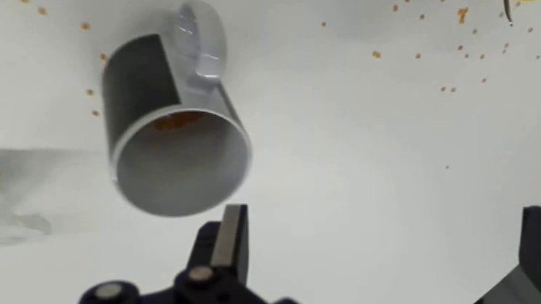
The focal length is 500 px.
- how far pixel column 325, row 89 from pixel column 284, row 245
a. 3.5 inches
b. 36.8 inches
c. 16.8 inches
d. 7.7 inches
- d.
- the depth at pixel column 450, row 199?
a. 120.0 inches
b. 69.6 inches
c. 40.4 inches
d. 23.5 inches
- d.
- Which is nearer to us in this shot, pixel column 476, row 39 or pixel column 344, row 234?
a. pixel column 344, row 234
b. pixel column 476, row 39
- b.
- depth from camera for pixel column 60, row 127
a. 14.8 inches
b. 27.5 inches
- a.
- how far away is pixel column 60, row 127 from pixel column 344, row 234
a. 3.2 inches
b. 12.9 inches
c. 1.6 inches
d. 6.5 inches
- b.
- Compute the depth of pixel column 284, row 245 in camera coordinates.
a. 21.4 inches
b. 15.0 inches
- a.
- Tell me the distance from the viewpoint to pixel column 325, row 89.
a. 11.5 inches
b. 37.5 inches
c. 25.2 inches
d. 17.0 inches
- d.
